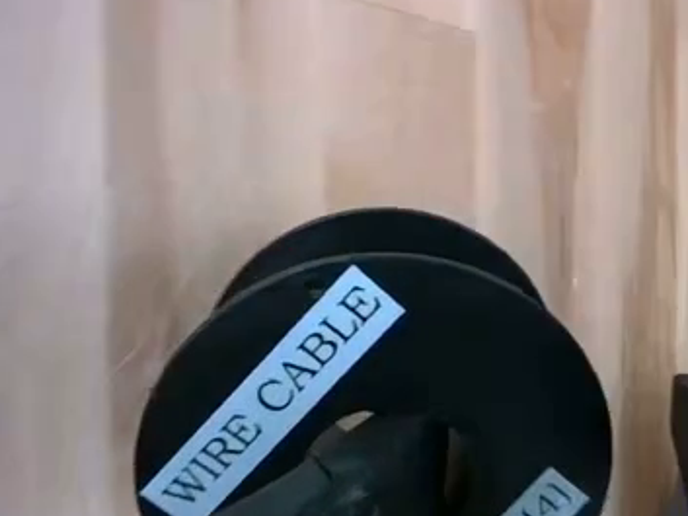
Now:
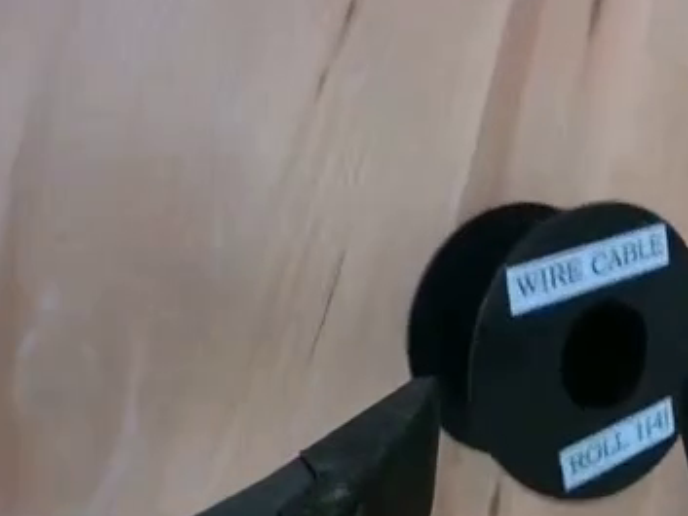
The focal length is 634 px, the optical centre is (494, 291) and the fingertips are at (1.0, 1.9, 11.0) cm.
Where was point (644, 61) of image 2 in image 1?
[330, 7]
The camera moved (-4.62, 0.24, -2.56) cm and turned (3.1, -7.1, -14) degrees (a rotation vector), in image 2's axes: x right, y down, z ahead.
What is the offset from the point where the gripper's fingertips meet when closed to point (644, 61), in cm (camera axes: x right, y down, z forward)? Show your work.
Match in image 1: (330, 7)
Lens distortion: small
Corrected for the turn = (330, 7) rotated by (-3.1, 7.1, 14) degrees = (480, 31)
Parallax in x = 480 − 644 = -164 px
Pixels from centre = 480 − 494 = -14 px
Depth = (focal length × move right − pixels from centre × move ahead) / parallax = (634 × (-4.62) − (-14) × (-2.56)) / (-164) = (-2929.08 − 35.84) / (-164) = -2964.92 / (-164) = 18.1 cm
Right of the camera = (x − centre x) × depth / focal length = (644 − 494) × 18.1 / 634 = 4.3 cm
Down from the camera = (y − centre y) × depth / focal length = (61 − 291) × 18.1 / 634 = -6.6 cm
Offset = (right, down, depth) − fingertips = (4.3, -6.6, 18.1) − (1.0, 1.9, 11.0) = (3.3, -8.5, 7.1) cm
Would the fingertips close on that exact spot? no
